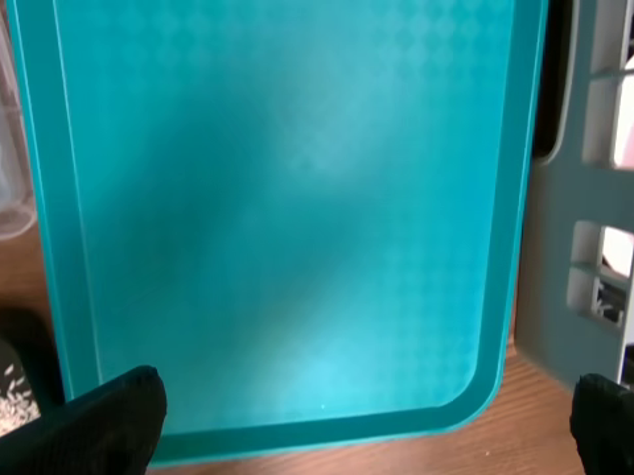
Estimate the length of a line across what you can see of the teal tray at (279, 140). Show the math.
Physical span ≈ 30.3 cm
Edge pixels: (41, 232), (519, 232)
Span in pixels = 519 - 41 = 478 px
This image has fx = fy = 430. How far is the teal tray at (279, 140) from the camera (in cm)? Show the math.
Distance from the camera = focal length * physical span / span in pixels = 430 * 30.3 / 478 = 27.3 cm
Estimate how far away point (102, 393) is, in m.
0.077
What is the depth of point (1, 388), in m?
0.259
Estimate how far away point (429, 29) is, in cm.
27.7
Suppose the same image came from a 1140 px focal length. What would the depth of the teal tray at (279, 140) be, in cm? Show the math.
Distance from the camera = focal length * physical span / span in pixels = 1140 * 30.3 / 478 = 72.3 cm
